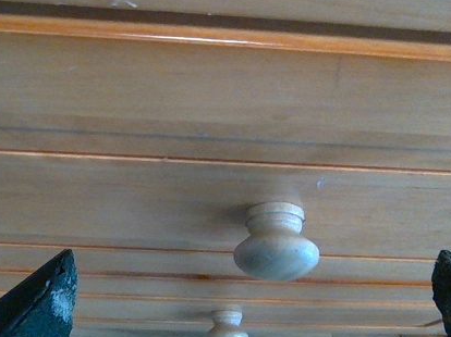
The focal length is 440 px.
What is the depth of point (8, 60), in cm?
7.4
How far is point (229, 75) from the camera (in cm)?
7.7
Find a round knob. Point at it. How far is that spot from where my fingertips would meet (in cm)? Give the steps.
Where the fingertips would meet: pixel (246, 261), depth ≈ 10.0 cm
Round knob: pixel (275, 253), depth ≈ 11.8 cm
Forward = object depth - fingertip depth = 11.8 - 10.0 = 1.8 cm
Right of the fingertips ≈ 0.9 cm
Down from the fingertips ≈ 0.2 cm
Total distance = √(forward² + right² + down²) = √(1.8² + 0.9² + 0.2²) = 2.0 cm
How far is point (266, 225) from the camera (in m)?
0.12
